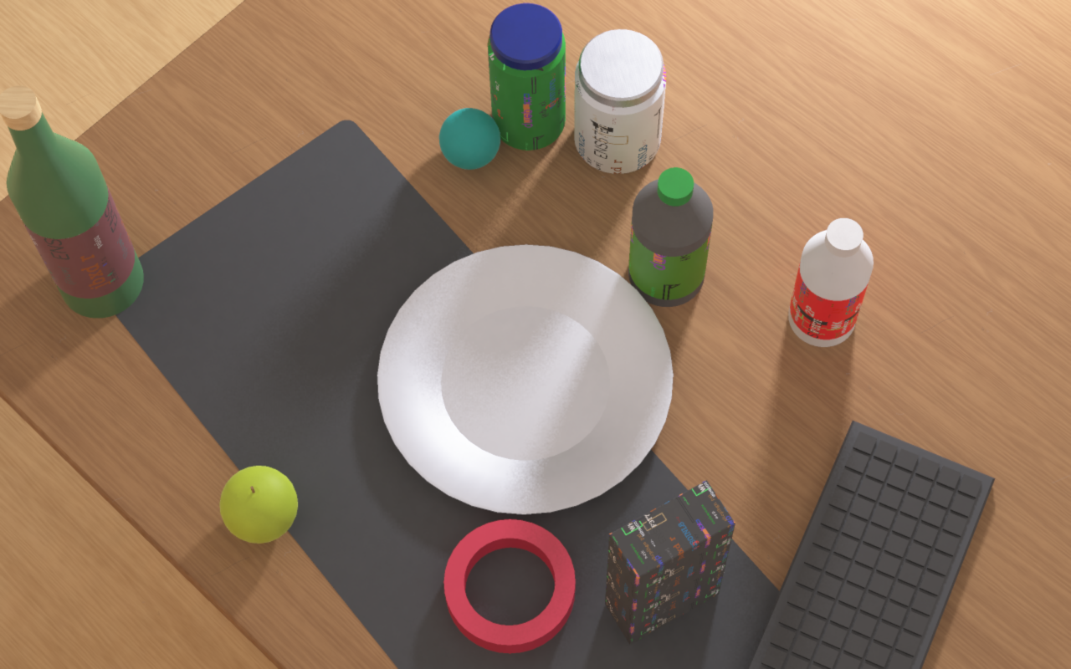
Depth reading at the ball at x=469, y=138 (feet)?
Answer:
~6 feet
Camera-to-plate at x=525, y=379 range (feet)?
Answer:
~6 feet
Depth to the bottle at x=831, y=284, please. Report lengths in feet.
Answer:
~5 feet
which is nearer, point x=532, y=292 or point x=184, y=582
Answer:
point x=532, y=292
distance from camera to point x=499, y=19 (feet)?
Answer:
~6 feet
